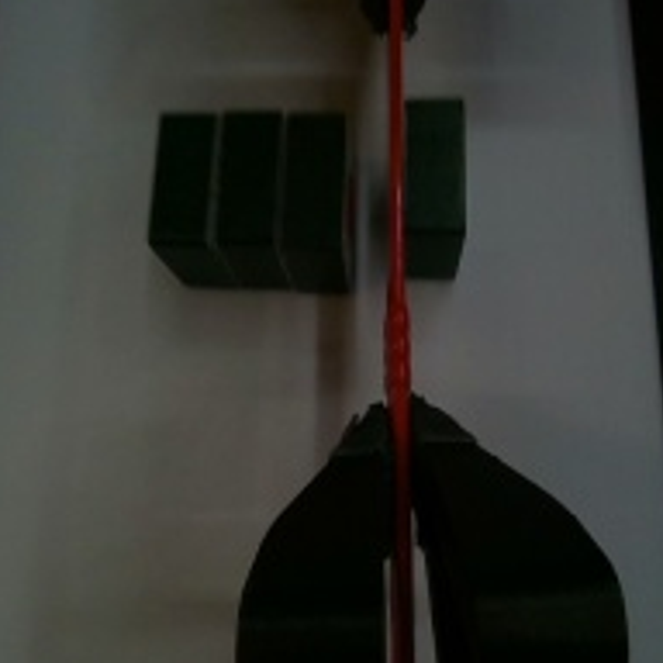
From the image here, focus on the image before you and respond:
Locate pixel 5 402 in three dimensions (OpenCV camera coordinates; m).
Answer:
(-0.134, 0.022, 0.231)

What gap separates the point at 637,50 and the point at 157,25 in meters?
0.22

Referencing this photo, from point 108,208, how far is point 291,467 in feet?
0.39

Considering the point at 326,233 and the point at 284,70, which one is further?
the point at 284,70

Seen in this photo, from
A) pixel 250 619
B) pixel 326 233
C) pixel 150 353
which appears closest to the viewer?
pixel 250 619

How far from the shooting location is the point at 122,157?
25.0 cm

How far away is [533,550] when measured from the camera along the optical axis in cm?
7.6

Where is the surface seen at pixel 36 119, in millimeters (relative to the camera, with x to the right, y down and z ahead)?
(-133, -72, 259)

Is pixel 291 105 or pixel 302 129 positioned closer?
pixel 302 129

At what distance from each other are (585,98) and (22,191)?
0.25 metres

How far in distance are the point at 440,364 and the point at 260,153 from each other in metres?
0.09

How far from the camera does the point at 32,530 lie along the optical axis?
0.22 m

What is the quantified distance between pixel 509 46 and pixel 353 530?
213 millimetres

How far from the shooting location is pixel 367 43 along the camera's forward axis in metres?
0.25

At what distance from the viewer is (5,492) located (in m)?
0.22

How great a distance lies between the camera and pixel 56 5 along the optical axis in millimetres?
271

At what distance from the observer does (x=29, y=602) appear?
213 mm

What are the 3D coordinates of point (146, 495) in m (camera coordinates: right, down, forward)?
(-0.073, 0.049, 0.217)

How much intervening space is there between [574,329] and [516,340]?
0.080 feet

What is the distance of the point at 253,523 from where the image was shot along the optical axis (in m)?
0.21

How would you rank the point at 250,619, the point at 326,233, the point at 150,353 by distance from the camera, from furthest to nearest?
the point at 150,353
the point at 326,233
the point at 250,619

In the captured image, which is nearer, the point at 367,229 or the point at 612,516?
the point at 612,516

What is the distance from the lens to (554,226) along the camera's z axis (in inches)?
8.82
